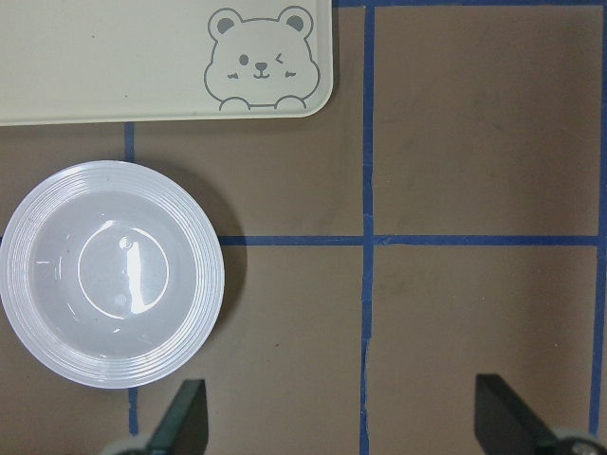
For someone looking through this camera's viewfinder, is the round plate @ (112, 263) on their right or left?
left
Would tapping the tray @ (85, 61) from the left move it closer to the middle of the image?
yes
